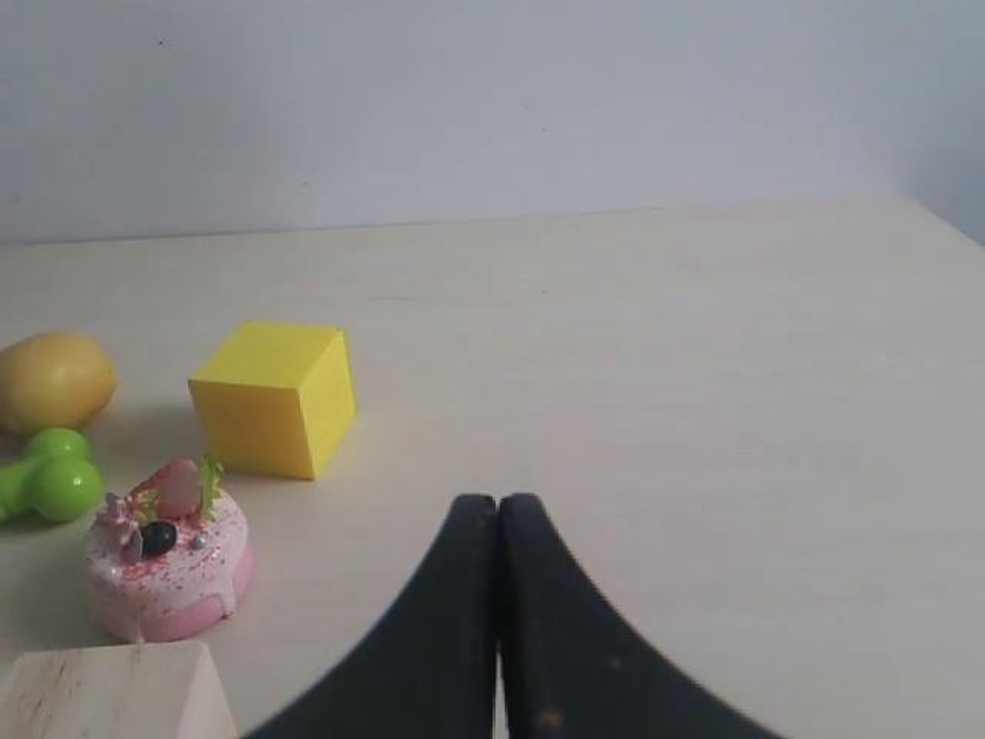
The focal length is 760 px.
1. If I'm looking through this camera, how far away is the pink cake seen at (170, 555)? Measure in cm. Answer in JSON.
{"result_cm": 30.2}
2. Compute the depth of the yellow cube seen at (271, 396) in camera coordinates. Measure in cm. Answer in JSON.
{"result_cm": 36.7}
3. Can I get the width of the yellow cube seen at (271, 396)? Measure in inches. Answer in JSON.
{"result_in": 3.5}
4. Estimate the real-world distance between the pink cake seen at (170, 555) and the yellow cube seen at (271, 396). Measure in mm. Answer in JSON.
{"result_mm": 89}
